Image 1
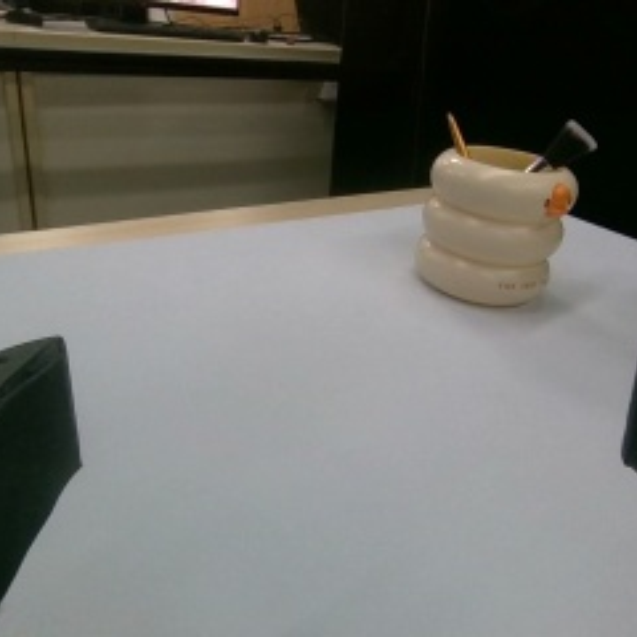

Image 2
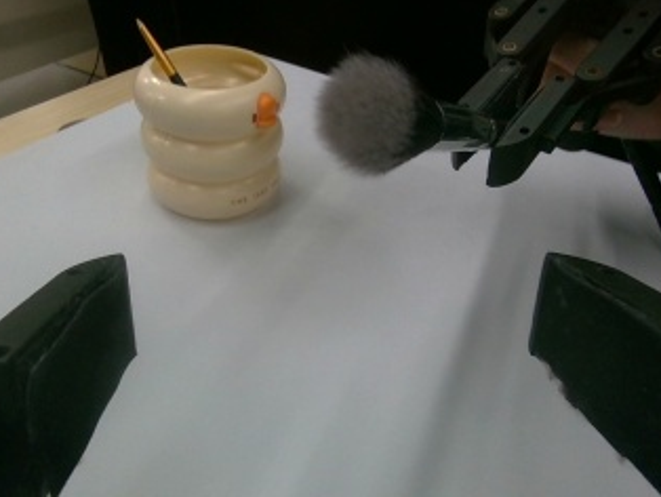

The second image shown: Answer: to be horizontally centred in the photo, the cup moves right.
